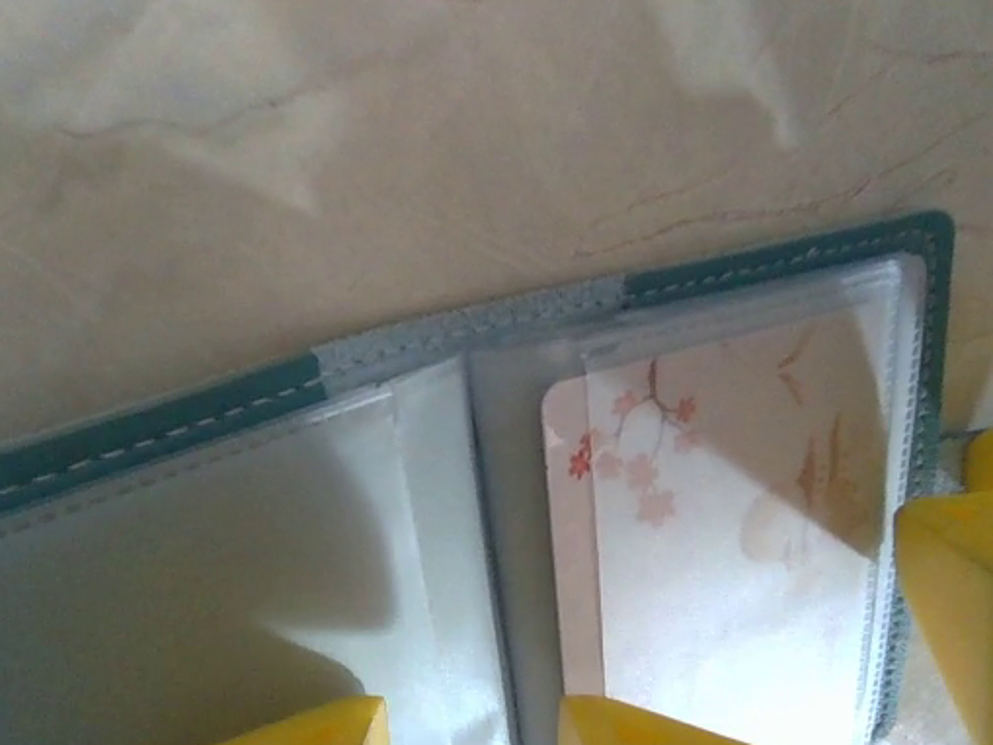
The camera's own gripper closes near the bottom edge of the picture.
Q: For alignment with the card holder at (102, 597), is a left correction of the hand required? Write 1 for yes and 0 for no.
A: 1
